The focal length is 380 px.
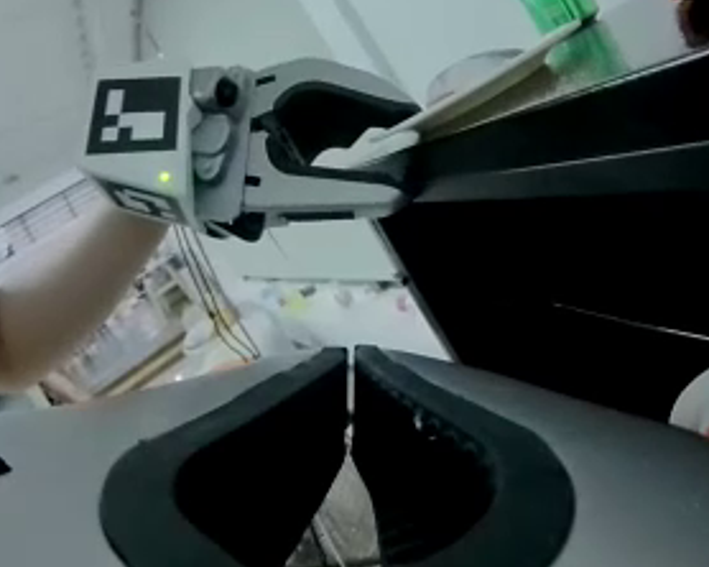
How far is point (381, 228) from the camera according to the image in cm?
31.5

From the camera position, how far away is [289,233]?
7.308 feet

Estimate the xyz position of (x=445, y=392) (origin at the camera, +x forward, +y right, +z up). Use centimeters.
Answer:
(9.3, 2.1, -2.6)

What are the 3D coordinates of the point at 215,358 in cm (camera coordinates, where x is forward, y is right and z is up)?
(231.7, -82.1, -47.3)

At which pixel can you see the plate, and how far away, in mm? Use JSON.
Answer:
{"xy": [498, 83], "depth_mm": 167}

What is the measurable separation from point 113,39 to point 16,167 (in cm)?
203.9

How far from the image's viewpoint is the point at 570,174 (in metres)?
0.112

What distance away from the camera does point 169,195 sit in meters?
0.185

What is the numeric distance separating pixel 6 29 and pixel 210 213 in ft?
9.398

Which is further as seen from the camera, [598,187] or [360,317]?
[360,317]

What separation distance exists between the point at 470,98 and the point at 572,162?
0.081 metres

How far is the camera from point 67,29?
1944 millimetres

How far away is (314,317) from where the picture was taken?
2063 millimetres

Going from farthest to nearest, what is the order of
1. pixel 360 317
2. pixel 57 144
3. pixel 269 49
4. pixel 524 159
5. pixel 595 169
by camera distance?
pixel 57 144 > pixel 360 317 > pixel 269 49 > pixel 524 159 > pixel 595 169

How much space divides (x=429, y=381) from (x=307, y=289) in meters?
2.318

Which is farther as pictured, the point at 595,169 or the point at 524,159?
the point at 524,159

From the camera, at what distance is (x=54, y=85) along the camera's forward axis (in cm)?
242.7

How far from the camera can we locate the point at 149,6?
1.723 m
